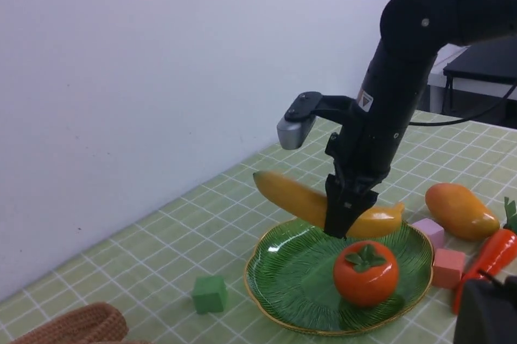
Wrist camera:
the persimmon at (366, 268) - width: 0.080 metres
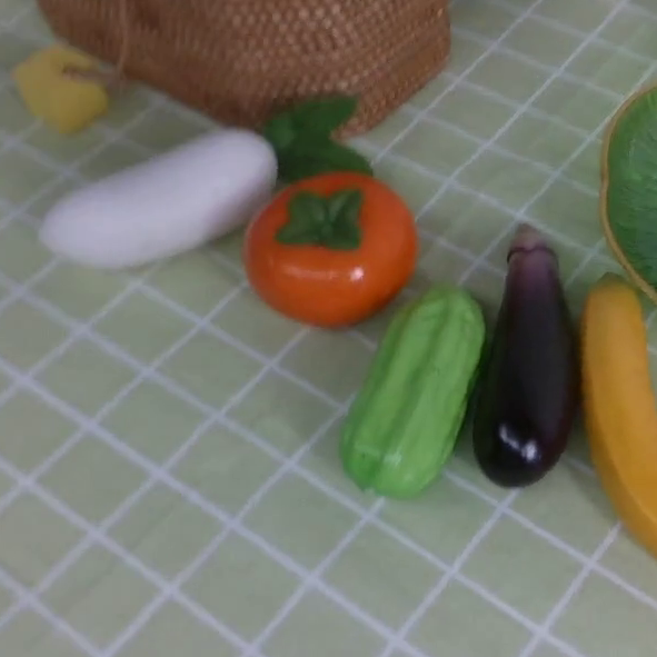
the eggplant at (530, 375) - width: 0.044 metres
